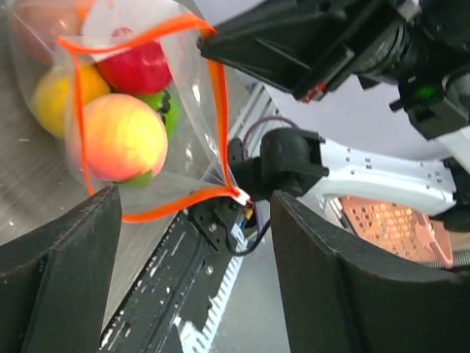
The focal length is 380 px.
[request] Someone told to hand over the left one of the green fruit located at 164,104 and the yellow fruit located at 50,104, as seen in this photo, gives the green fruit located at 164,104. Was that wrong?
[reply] Yes
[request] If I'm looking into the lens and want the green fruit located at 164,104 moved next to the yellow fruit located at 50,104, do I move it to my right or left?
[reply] Right
